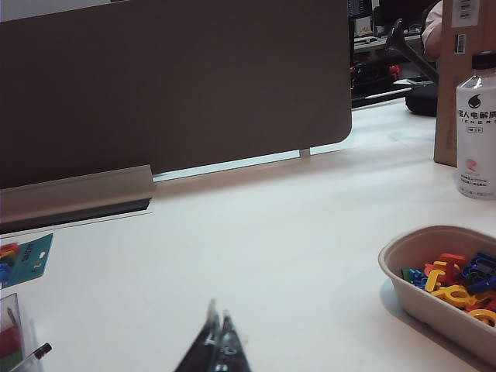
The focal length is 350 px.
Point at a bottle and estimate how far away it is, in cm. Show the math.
Pixel: (476, 128)
Edge pixels: (476, 73), (476, 198)
Size in pixels = 198 - 73 = 125 px
True size ≈ 16.5 cm
Distance from the camera = focal length × true size / size in pixels = 350 × 16.5 / 125 = 46.2 cm
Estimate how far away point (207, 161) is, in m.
0.737
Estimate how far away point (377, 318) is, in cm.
32.0
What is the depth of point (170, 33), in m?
0.634
